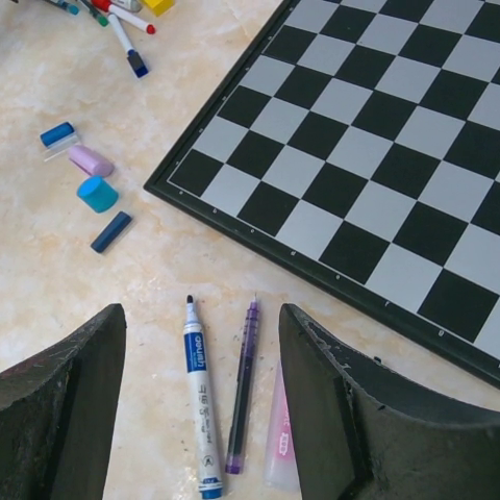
The approach-axis offset between the TCP and the blue cap at x=96, y=193 is 20.7 cm.
The distance separating the blue pen at x=194, y=343 from the fingertips is 18.0 cm.
The separation between the fingertips and the lilac cap at x=86, y=158 measures 30.3 cm.
The arm's lateral step to align the jaws with the blue cap at x=96, y=193 is 9.7 cm left.
